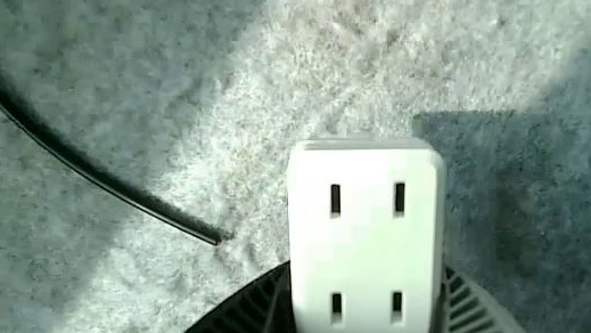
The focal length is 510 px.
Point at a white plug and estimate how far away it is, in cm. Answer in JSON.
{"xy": [367, 199], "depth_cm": 10.5}
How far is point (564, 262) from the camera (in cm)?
16.2
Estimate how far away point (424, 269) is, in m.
0.109
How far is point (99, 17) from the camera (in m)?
0.147
